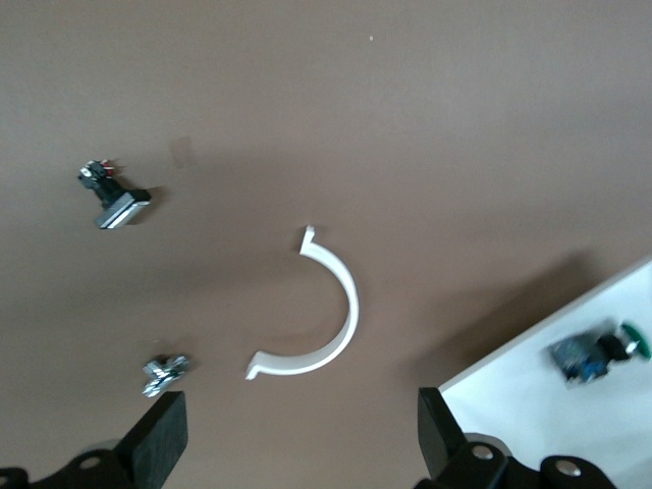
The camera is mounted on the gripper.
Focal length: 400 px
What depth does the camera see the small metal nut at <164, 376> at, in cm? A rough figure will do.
Roughly 47 cm.
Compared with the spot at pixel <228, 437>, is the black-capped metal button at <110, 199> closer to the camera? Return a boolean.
true
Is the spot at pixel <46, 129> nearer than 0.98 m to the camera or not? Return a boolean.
true
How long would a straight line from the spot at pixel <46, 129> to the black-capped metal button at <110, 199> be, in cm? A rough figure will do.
That's roughly 9 cm.
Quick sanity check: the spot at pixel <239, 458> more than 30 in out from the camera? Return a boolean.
false
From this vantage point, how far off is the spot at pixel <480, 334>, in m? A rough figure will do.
0.48 m.
